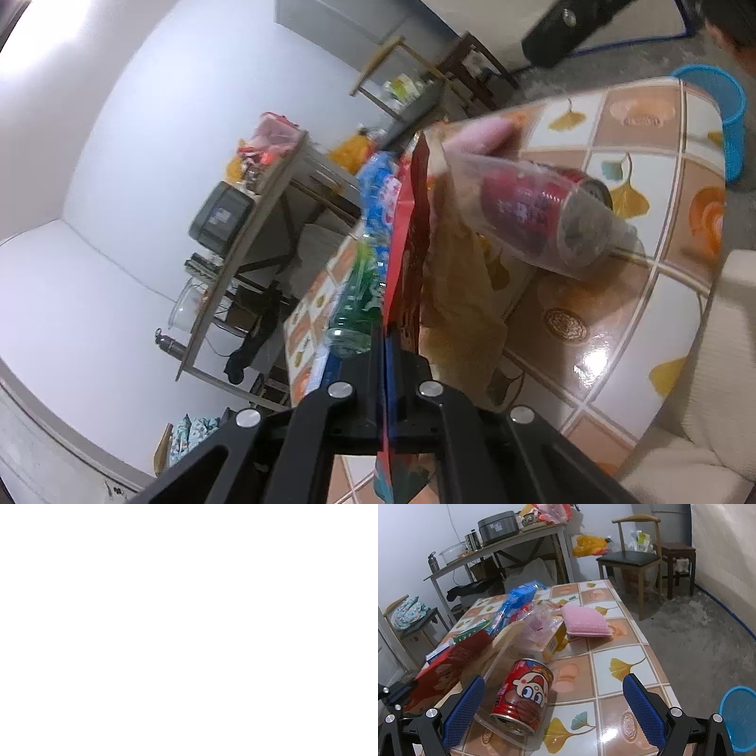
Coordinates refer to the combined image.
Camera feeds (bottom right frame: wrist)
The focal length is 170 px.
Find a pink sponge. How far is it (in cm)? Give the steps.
Pixel: (585, 621)
Edge pixels: (564, 619), (606, 623)
Span in pixels = sqrt((606 - 564)**2 + (623 - 619)**2) = 42 px
Actual span ~ 8.0 cm
Depth = focal length * actual span / span in pixels = 170 * 8.0 / 42 = 32.4 cm
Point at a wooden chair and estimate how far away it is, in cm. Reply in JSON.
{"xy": [630, 559], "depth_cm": 98.9}
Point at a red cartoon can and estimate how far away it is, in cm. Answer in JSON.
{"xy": [522, 695], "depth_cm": 17.7}
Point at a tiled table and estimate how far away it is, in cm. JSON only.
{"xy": [619, 670], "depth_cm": 24.6}
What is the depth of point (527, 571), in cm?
145.7
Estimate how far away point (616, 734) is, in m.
0.166
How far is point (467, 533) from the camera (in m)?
1.935
